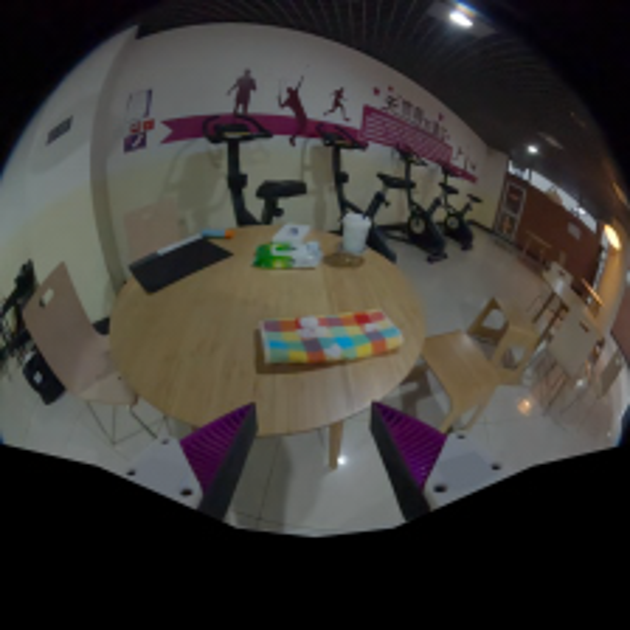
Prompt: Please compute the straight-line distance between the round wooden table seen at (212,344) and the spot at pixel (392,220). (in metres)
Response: about 3.9 m

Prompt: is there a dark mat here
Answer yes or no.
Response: yes

